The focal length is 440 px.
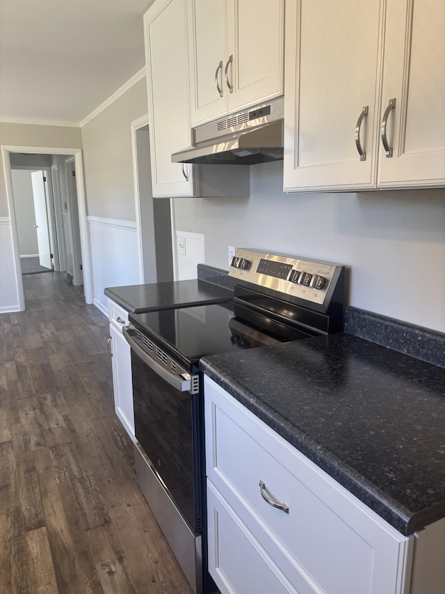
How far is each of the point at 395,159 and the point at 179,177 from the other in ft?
4.27

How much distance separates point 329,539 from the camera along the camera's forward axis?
863 millimetres

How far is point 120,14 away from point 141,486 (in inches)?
95.0

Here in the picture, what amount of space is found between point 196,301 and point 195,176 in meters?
0.57

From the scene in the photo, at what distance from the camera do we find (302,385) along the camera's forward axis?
1121 millimetres

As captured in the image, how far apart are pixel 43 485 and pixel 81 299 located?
4.28 m

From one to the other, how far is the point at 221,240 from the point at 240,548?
155cm

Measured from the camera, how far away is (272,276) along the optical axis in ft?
5.91

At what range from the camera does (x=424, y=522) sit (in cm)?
69

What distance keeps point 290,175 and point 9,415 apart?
2.48m

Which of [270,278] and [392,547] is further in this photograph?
[270,278]

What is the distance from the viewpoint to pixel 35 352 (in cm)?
407

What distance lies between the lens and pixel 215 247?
2496 millimetres

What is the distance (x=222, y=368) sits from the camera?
4.03 ft

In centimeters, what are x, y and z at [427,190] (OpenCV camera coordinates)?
(56, -29, 122)

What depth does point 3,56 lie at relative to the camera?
298 cm

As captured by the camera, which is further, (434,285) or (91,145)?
(91,145)

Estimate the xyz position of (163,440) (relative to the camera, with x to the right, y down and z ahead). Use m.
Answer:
(-0.23, 0.55, 1.70)

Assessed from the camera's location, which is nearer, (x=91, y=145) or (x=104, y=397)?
(x=104, y=397)

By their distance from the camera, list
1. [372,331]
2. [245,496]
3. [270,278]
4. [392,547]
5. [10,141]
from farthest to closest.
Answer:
[10,141], [270,278], [372,331], [245,496], [392,547]

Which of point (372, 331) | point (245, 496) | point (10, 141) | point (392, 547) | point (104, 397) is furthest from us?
point (10, 141)

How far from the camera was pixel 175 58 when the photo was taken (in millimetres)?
1997

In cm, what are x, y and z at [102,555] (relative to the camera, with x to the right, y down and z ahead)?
(-47, 102, 175)
